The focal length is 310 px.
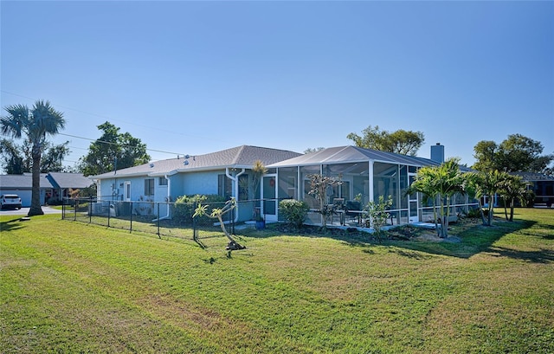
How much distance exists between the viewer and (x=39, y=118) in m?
21.8

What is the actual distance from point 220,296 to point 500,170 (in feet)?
148

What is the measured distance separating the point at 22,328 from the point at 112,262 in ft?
10.7

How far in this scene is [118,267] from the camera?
6.72 meters

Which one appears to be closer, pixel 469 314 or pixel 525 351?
pixel 525 351

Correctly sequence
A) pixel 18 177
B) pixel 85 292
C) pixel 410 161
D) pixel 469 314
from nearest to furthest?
pixel 469 314 → pixel 85 292 → pixel 410 161 → pixel 18 177

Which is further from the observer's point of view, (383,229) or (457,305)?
(383,229)

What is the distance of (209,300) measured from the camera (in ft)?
15.6

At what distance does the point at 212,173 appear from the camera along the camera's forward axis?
15898 millimetres

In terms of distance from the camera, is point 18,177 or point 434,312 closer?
point 434,312

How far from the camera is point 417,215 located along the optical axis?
13.6 metres

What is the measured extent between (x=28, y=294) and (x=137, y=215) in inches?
560

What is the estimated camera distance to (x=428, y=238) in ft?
33.2

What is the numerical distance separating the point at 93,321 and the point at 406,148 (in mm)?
38613

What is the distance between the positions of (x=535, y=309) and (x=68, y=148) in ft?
211

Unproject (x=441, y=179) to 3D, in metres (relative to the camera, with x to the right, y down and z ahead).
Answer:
(5.34, 0.08, 10.06)

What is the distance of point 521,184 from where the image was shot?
15.1 m

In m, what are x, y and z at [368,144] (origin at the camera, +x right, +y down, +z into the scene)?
(11.12, -3.90, 37.62)

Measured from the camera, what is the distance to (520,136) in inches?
1555

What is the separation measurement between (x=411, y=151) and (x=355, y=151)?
28.3 meters

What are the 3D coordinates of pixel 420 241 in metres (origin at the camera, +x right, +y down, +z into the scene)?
(4.43, 2.01, 9.55)

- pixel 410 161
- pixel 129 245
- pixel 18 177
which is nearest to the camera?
pixel 129 245

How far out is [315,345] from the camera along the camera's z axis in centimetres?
343
